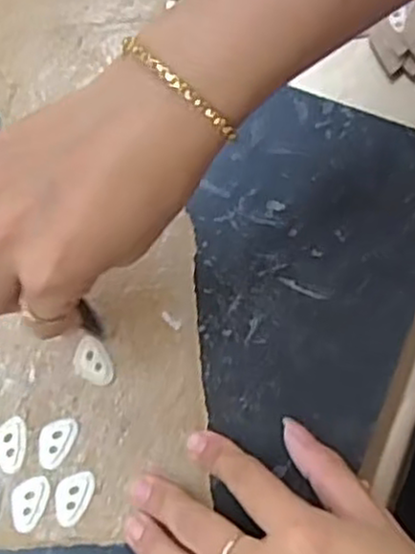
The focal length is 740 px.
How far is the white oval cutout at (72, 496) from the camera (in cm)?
35.4
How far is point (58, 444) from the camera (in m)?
0.360
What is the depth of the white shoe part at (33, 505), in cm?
35.4
